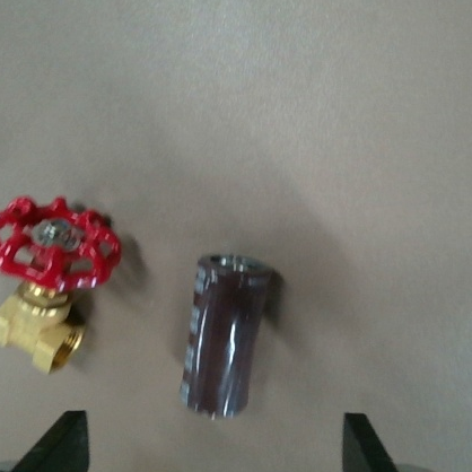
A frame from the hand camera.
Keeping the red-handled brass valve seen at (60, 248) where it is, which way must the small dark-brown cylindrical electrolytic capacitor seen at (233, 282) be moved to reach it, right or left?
left
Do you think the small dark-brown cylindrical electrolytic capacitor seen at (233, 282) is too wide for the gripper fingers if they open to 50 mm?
no
